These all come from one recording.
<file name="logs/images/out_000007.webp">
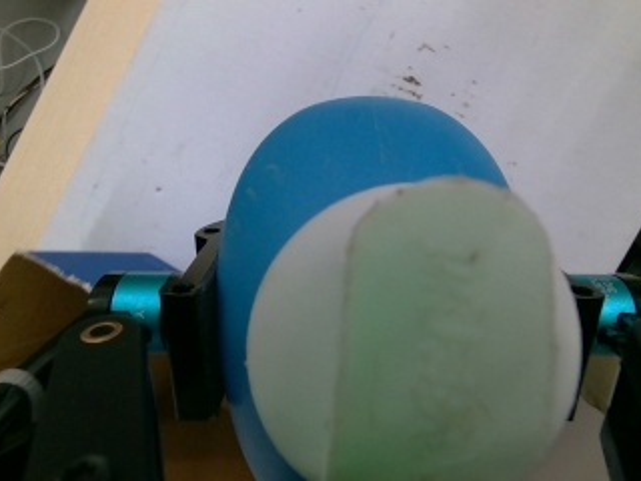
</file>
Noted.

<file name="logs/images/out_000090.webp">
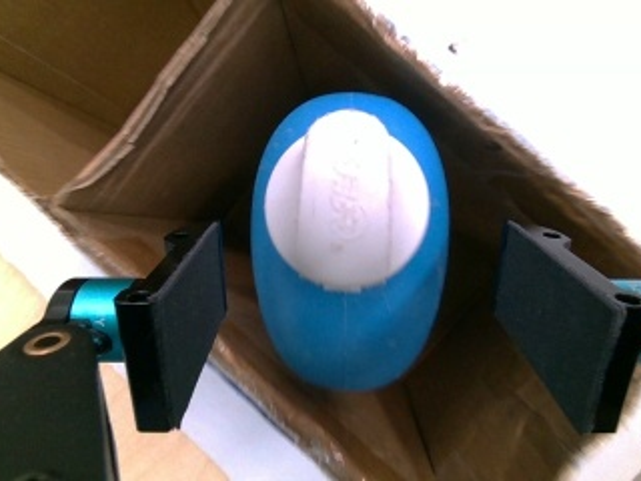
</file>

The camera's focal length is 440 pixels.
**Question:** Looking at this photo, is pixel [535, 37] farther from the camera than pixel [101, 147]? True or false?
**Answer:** True

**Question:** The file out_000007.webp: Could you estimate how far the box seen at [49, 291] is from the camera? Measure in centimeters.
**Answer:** ~32.4 cm

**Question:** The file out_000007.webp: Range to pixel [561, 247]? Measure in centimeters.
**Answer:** ~38.3 cm

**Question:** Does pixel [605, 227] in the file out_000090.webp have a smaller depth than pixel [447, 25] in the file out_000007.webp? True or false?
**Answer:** True

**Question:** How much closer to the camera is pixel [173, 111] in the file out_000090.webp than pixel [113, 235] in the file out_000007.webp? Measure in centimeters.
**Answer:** 30.4 cm

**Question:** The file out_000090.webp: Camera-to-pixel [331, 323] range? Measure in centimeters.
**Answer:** ~11.2 cm

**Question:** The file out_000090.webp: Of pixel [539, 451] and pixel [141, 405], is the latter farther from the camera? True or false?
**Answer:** False

